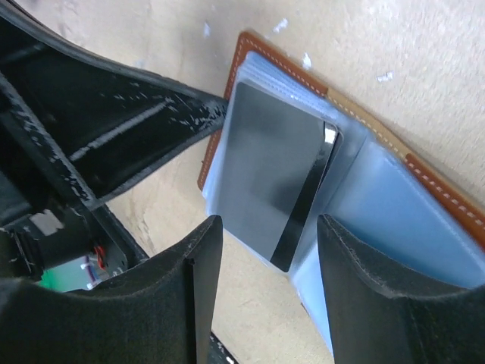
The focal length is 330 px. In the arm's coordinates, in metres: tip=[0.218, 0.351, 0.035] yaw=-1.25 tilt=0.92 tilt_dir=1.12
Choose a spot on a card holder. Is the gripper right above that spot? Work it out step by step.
Card holder: at (400, 220)
Spot straight below the gripper: (288, 213)
Error right in the image ≈ 0.052 m
Error up in the image ≈ 0.009 m, ignoring height (the point only appears below the landing spot because of the viewpoint)
Image right, in the arm's axes = (cos(yaw), sin(yaw)) = (cos(-1.25), sin(-1.25)) = (0.315, -0.949)
Image up, in the arm's axes = (-sin(yaw), cos(yaw)) = (0.949, 0.315)
Move = error right × image right + error up × image up = 0.052 × (0.315, -0.949) + 0.009 × (0.949, 0.315) = (0.025, -0.047) m
New position = tip + move = (0.218, 0.351) + (0.025, -0.047) = (0.243, 0.304) m
Length of the move = √(0.025² + (-0.047)²) = 0.053 m
Lined up (within 0.02 m)? 0.053 ≥ 0.02, so no
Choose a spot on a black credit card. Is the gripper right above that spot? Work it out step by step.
Black credit card: at (267, 159)
Spot straight below the gripper: (288, 213)
Error right in the image ≈ -0.010 m
Error up in the image ≈ 0.026 m
Image right, in the arm's axes = (cos(yaw), sin(yaw)) = (cos(-1.25), sin(-1.25)) = (0.315, -0.949)
Image up, in the arm's axes = (-sin(yaw), cos(yaw)) = (0.949, 0.315)
Move = error right × image right + error up × image up = -0.010 × (0.315, -0.949) + 0.026 × (0.949, 0.315) = (0.022, 0.018) m
New position = tip + move = (0.218, 0.351) + (0.022, 0.018) = (0.240, 0.369) m
Length of the move = √(0.022² + 0.018²) = 0.028 m
Lined up (within 0.02 m)? 0.028 ≥ 0.02, so no
